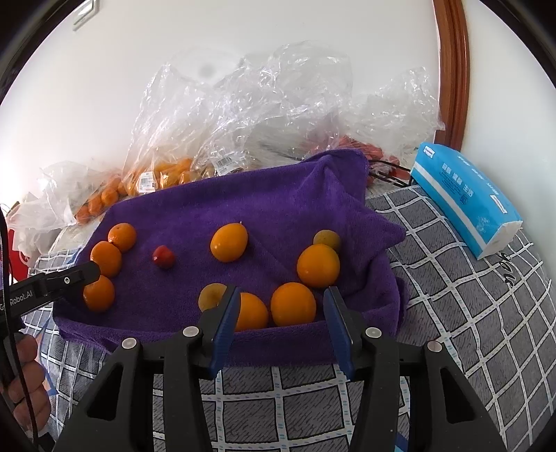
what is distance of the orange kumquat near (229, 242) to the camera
approx. 18.6 centimetres
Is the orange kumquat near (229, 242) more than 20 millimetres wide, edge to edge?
yes
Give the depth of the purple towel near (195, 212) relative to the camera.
approx. 26.1 centimetres
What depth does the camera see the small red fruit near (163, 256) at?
approx. 19.0 centimetres
